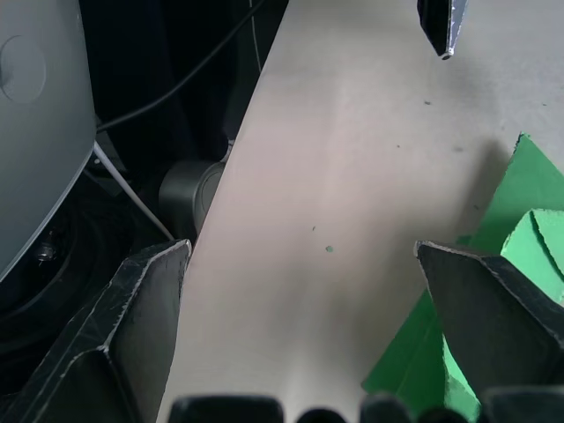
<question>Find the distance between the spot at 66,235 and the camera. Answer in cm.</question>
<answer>25cm</answer>
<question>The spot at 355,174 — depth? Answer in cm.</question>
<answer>18cm</answer>
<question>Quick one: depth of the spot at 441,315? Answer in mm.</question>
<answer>92mm</answer>
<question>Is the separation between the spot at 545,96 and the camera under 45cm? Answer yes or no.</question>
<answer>Yes</answer>
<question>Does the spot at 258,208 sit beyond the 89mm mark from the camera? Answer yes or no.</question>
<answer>Yes</answer>
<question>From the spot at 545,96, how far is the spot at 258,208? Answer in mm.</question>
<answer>184mm</answer>
